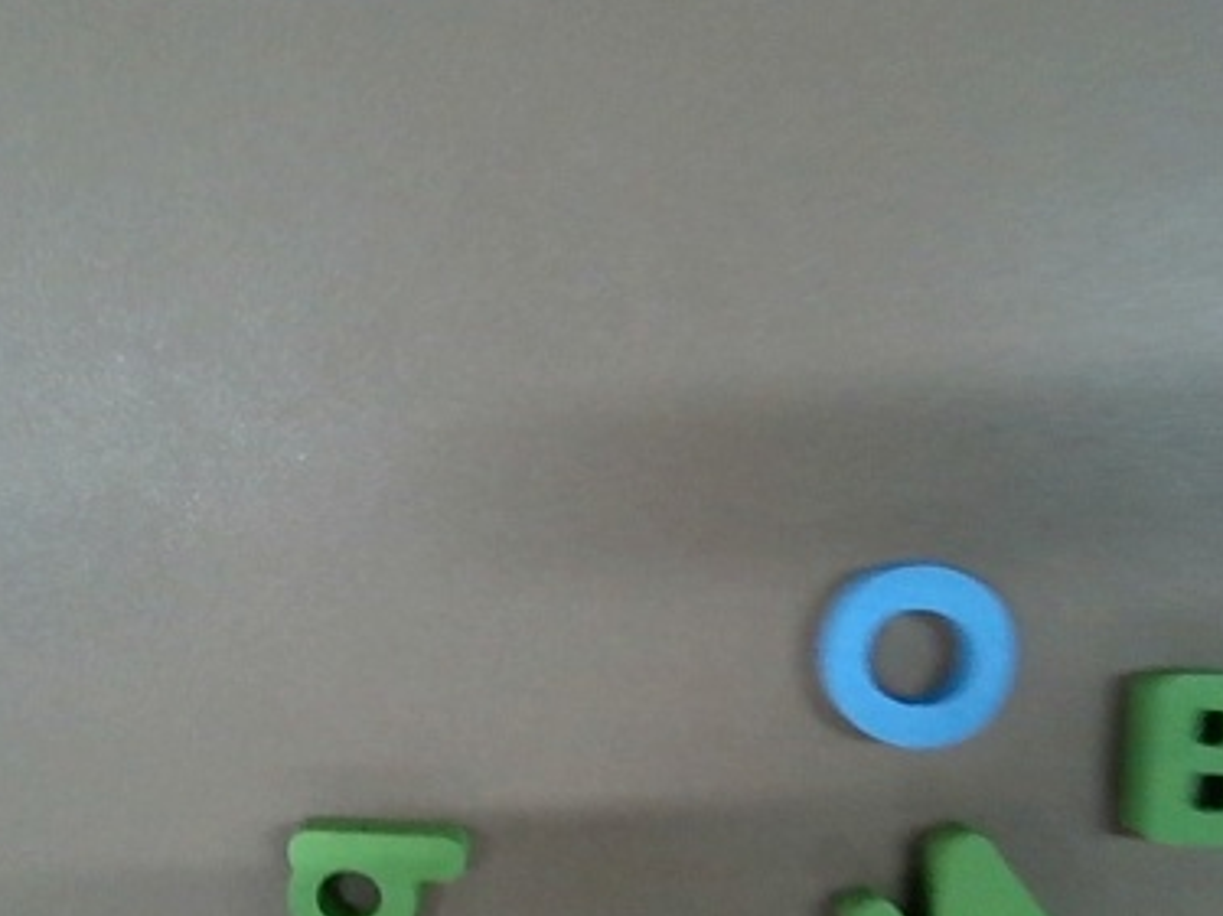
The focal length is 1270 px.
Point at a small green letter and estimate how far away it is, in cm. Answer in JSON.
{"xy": [1205, 780], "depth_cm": 22.9}
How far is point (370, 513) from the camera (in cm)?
23.1
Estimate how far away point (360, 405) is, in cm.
22.9
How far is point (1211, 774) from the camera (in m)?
0.223
